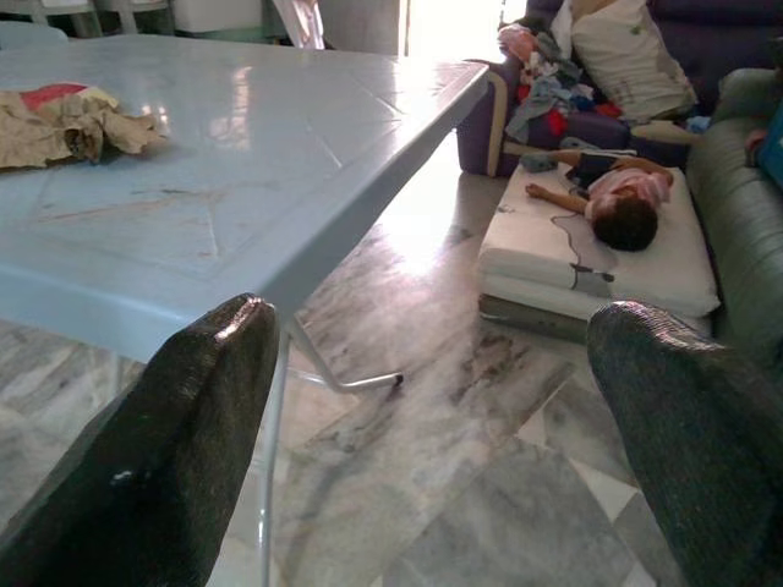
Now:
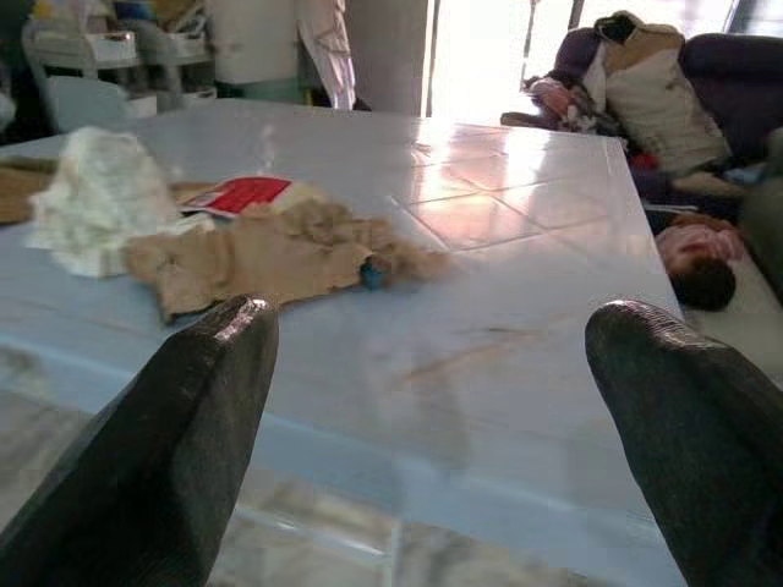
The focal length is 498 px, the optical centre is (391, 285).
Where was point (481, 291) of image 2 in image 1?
[192, 167]
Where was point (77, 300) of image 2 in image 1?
out of view
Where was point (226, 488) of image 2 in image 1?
on the gripper
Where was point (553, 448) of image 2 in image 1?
[123, 260]
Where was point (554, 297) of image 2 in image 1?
[257, 173]
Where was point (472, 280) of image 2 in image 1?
[194, 161]
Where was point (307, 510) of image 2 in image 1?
hidden
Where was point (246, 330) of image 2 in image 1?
on the gripper
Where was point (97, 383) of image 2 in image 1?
out of view
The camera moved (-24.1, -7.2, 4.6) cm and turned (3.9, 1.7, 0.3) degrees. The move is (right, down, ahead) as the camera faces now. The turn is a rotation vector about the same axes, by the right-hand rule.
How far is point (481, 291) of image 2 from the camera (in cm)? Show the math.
In image 1: (192, 167)
Lens distortion: small
Without the rotation = (192, 167) rotated by (-3.9, -1.7, -0.3) degrees = (177, 202)
Disparity in x = 177 − 481 = -304 px
Pixels from centre = 177 − 391 = -214 px
Depth = (focal length × move right − pixels from centre × move ahead) ÷ disparity = (498 × (-24.1) − (-214) × 4.6) ÷ (-304) = (-12001.8 − (-984.4)) ÷ (-304) = -11017.4 ÷ (-304) = 36.2 cm
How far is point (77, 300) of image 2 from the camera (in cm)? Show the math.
In image 1: out of view, so can't triangulate
Estimated depth ≈ 32.9 cm
